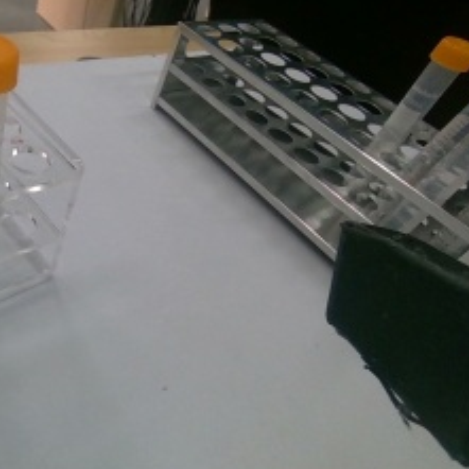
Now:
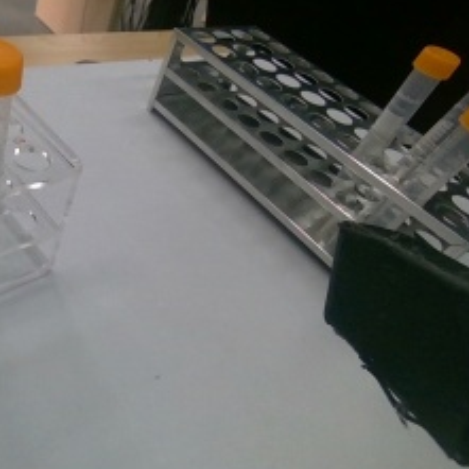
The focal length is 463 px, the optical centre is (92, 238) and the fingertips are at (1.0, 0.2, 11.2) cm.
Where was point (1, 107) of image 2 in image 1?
out of view
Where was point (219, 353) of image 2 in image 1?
[227, 360]
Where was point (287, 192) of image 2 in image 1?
[296, 190]
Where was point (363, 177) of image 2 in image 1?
[378, 174]
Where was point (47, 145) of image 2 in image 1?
[47, 145]
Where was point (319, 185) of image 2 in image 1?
[330, 183]
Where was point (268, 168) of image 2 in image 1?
[277, 166]
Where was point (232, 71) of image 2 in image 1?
[238, 65]
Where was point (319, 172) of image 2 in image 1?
[330, 170]
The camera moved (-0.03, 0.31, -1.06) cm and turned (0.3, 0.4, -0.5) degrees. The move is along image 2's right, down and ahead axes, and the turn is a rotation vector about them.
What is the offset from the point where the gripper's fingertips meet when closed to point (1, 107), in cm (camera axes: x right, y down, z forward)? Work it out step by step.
Same point in image 1: out of view, so can't triangulate
Depth ≈ 16.0 cm
Right of the camera = (x - centre x) * depth / focal length = (1 - 92) * 16.0 / 463 = -3.1 cm
Down from the camera = (y - centre y) * depth / focal length = (107 - 238) * 16.0 / 463 = -4.5 cm
From the fingertips = (right, down, depth) - fingertips = (-3.1, -4.5, 16.0) - (1.0, 0.2, 11.2) = (-4.1, -4.7, 4.8) cm
If I closed now, would that point be between the fingertips? no
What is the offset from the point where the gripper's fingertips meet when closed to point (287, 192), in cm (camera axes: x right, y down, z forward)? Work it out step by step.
Same point in image 1: (296, 190)
Lens distortion: small
Corrected for the turn = (296, 190) rotated by (-0.3, -0.4, 0.5) degrees = (292, 194)
Shift in x = 292 - 287 = 5 px, too small to triangulate
Depth ≈ 32.4 cm
Right of the camera = (x - centre x) * depth / focal length = (287 - 92) * 32.4 / 463 = 13.6 cm
Down from the camera = (y - centre y) * depth / focal length = (192 - 238) * 32.4 / 463 = -3.2 cm
From the fingertips = (right, down, depth) - fingertips = (13.6, -3.2, 32.4) - (1.0, 0.2, 11.2) = (12.6, -3.4, 21.2) cm
If I closed now, would that point be between the fingertips? no
